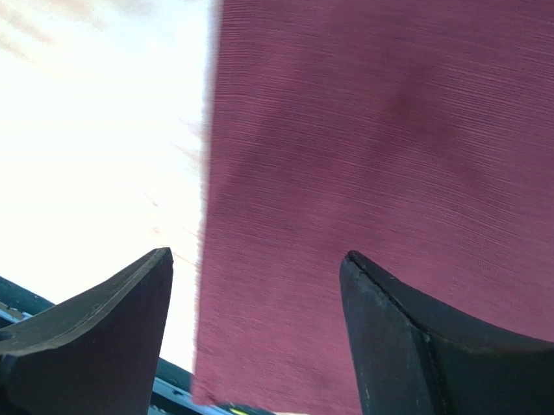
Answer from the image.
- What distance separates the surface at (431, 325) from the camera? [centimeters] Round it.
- Its depth is about 8 centimeters.
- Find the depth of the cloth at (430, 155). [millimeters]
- Approximately 165 millimeters.
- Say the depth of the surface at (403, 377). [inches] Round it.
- 3 inches, roughly.
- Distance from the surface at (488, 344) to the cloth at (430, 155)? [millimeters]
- Approximately 110 millimeters.
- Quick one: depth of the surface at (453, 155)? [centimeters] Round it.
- It's roughly 16 centimeters from the lens.
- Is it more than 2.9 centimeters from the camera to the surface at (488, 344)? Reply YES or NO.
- YES
